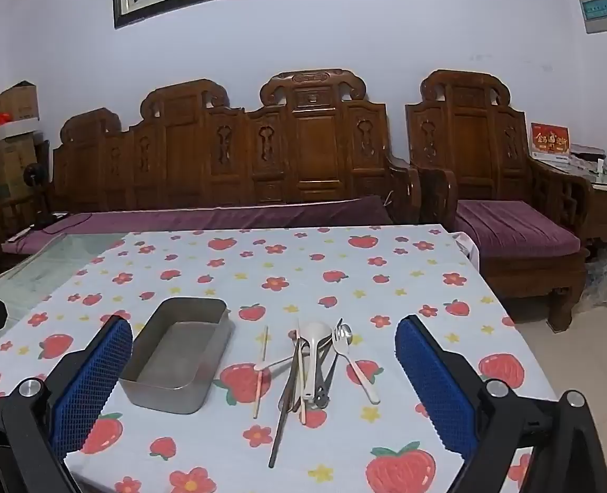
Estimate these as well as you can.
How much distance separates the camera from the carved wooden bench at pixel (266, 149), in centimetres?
154.3
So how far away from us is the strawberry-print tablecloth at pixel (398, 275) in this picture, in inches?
26.7
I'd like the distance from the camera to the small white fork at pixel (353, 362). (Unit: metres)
0.451
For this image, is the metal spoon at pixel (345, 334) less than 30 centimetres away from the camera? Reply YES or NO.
NO
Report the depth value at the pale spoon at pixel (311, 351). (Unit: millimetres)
465
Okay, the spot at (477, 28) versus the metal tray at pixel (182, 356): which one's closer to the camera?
metal tray at pixel (182, 356)
